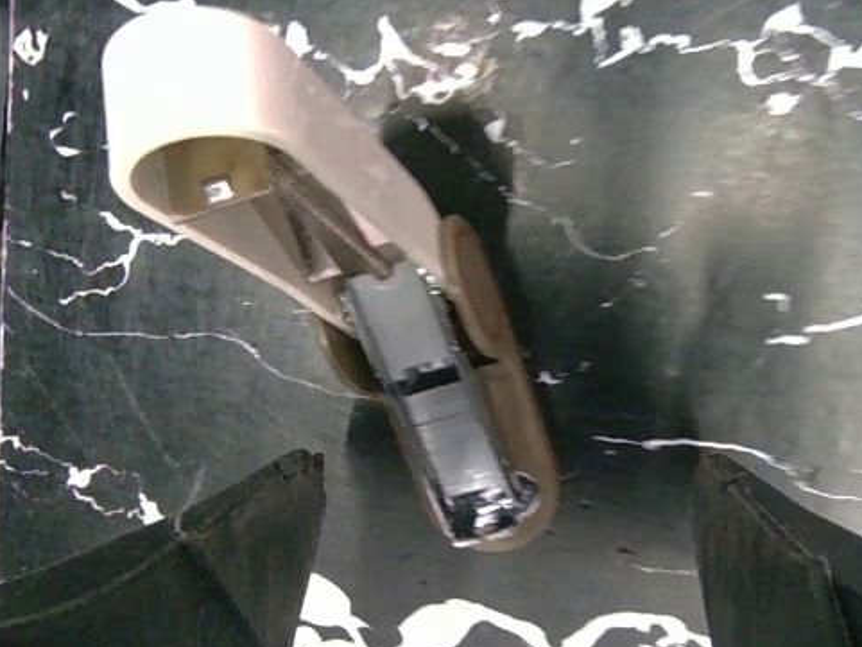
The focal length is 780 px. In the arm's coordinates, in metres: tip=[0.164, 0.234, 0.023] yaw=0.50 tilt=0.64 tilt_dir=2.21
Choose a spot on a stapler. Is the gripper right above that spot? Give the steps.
Stapler: pixel (248, 162)
Going straight down, the gripper lands at: (501, 468)
Error right in the image ≈ -0.022 m
Error up in the image ≈ 0.055 m
Image right, in the arm's axes = (cos(yaw), sin(yaw)) = (cos(0.50), sin(0.50)) = (0.878, 0.479)
Image up, in the arm's axes = (-sin(yaw), cos(yaw)) = (-0.479, 0.878)
Move = error right × image right + error up × image up = -0.022 × (0.878, 0.479) + 0.055 × (-0.479, 0.878) = (-0.046, 0.038) m
Target = tip + move = (0.164, 0.234) + (-0.046, 0.038) = (0.118, 0.272) m
Length of the move = √((-0.046)² + 0.038²) = 0.060 m
Lined up (within 0.02 m)? 0.060 ≥ 0.02, so no
